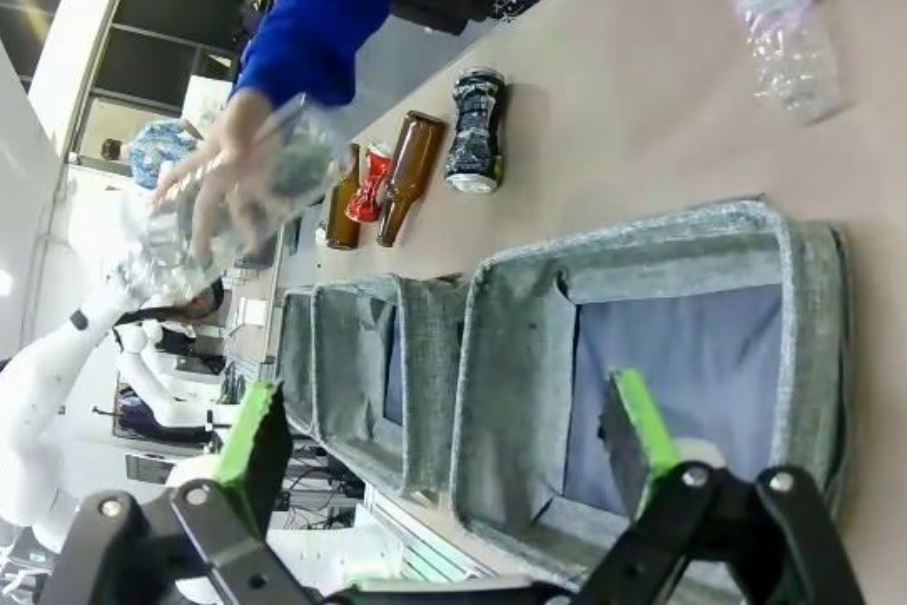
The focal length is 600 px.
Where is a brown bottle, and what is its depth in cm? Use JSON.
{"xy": [423, 132], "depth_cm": 80.8}
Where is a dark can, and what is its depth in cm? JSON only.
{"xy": [475, 157], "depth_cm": 63.0}
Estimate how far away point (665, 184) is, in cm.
43.0
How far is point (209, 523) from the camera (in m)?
0.085
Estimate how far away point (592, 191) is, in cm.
50.9
